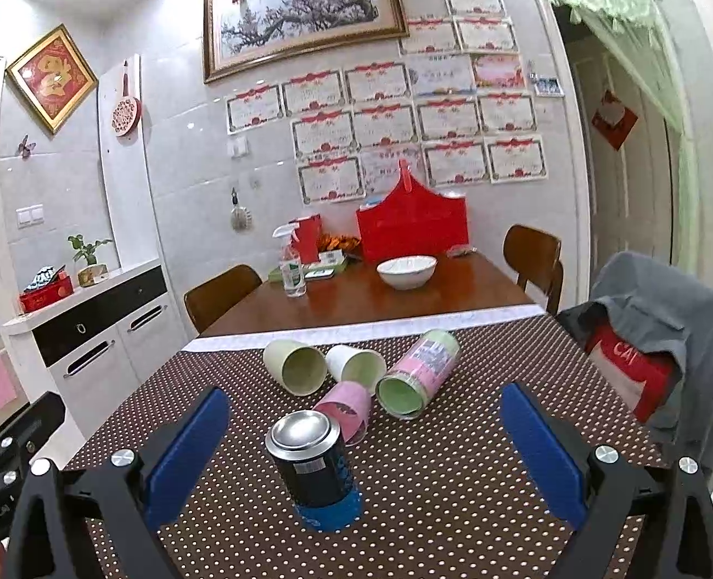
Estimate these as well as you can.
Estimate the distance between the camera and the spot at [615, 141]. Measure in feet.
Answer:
5.3
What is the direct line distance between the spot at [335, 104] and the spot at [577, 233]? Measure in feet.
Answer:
4.2
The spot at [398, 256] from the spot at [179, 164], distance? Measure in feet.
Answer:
3.9
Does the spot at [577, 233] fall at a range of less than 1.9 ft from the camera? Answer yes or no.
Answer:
No.
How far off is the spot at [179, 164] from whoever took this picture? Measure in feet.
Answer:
4.9
